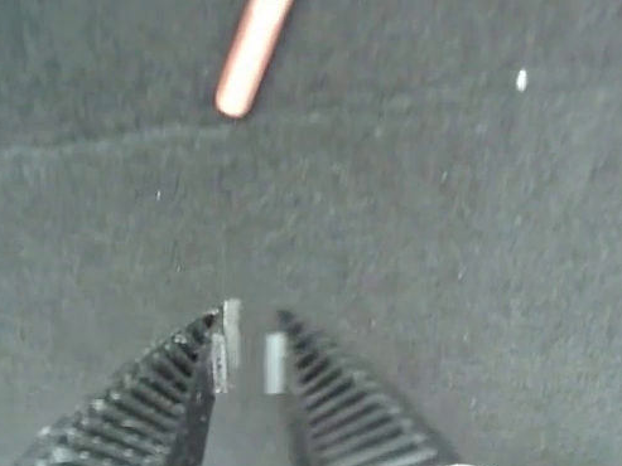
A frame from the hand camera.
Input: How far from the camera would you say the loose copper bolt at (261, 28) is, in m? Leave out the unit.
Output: 0.140
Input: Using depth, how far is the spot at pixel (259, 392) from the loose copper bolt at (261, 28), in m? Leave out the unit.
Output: 0.124
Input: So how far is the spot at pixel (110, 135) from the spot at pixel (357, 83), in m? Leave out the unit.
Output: 0.067
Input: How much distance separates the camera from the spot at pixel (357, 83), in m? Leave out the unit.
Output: 0.147
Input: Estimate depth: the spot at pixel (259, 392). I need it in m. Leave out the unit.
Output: 0.203
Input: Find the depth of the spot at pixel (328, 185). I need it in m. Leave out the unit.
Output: 0.161
